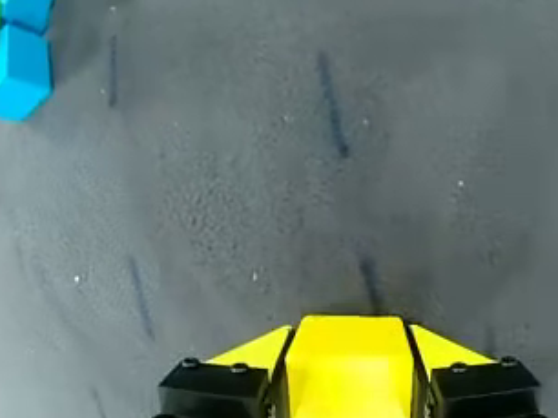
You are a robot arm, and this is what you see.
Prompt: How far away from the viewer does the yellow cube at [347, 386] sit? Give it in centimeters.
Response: Estimated at 8.3 cm.

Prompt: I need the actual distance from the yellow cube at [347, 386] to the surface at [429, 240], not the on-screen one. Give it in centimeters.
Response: It comes to 4.9 cm.

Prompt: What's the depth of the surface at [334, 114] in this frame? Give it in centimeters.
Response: That's 11.3 cm.

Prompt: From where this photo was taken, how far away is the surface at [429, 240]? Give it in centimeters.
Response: About 10.6 cm from the camera.

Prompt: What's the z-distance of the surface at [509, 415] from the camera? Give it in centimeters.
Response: Estimated at 5.6 cm.

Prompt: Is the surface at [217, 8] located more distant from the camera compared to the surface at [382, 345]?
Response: Yes.

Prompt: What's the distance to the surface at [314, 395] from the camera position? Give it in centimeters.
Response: Roughly 8.5 cm from the viewpoint.

